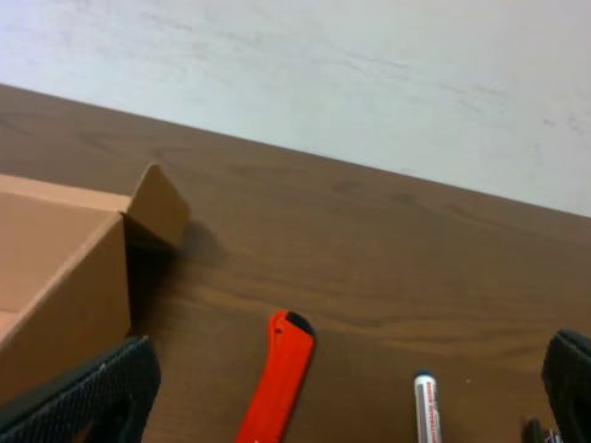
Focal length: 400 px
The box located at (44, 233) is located 24.2 cm from the end effector's fingertips.
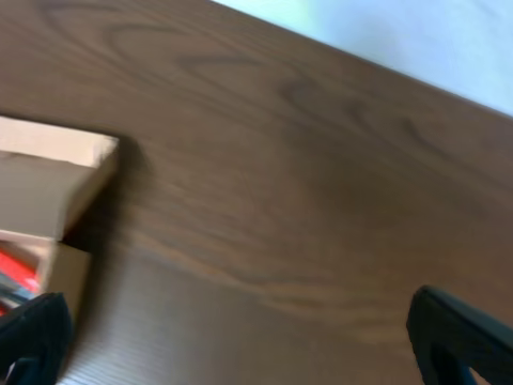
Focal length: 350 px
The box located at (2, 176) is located 36.5 cm from the end effector's fingertips.
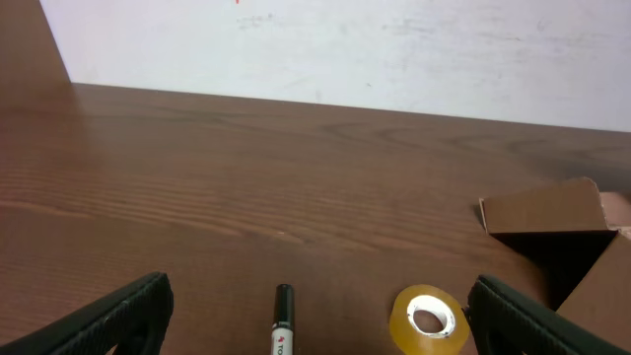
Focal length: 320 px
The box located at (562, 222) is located 25.3 cm from the end effector's fingertips.
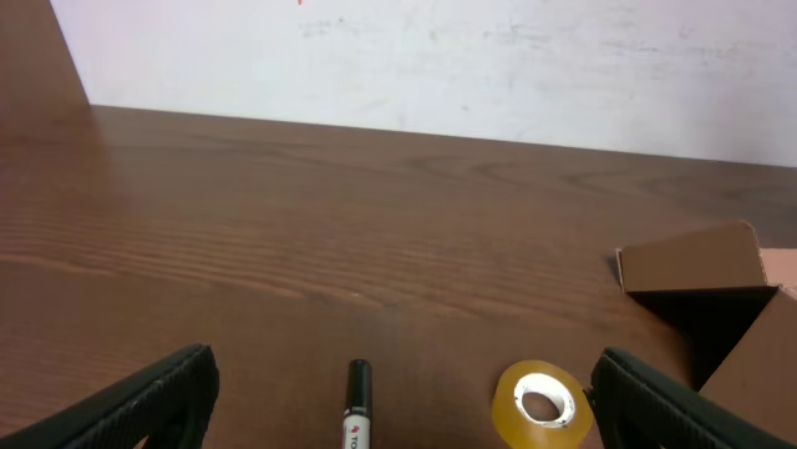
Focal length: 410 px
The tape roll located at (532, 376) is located 18.8 cm from the end effector's fingertips.
